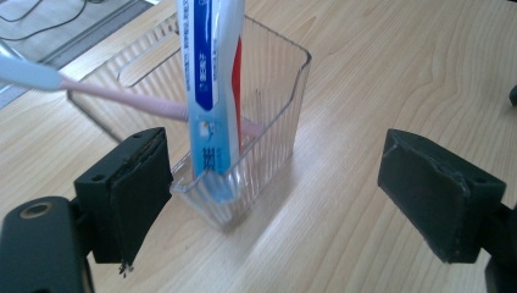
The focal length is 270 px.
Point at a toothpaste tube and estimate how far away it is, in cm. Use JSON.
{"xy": [210, 18], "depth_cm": 13.9}
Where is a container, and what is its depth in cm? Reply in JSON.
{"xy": [266, 108], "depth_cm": 23.2}
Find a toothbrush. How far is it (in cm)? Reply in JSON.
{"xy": [22, 72], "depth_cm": 12.2}
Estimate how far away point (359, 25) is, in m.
0.33
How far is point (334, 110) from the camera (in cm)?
26.5
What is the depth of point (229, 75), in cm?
15.6
